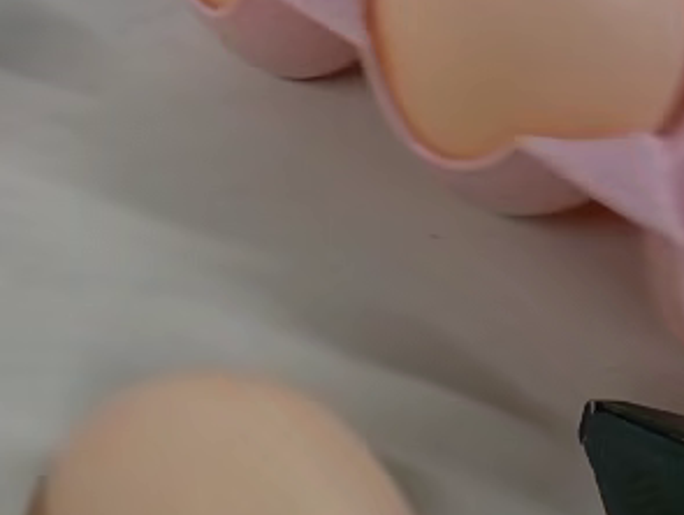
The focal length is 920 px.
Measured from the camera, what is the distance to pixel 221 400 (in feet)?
0.305

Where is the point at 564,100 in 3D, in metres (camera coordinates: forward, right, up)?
(0.124, 0.028, 0.019)

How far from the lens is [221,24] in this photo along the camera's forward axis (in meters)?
0.156

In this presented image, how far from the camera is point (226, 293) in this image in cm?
14.5

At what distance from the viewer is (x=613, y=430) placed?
0.329ft

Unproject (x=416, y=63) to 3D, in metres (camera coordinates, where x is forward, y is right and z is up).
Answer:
(0.134, 0.010, 0.027)

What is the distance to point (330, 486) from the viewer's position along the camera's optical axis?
86 millimetres

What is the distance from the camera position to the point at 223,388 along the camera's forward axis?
95 mm

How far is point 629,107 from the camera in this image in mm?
126

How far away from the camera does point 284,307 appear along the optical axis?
0.144 metres

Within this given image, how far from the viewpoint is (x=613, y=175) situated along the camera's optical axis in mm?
120
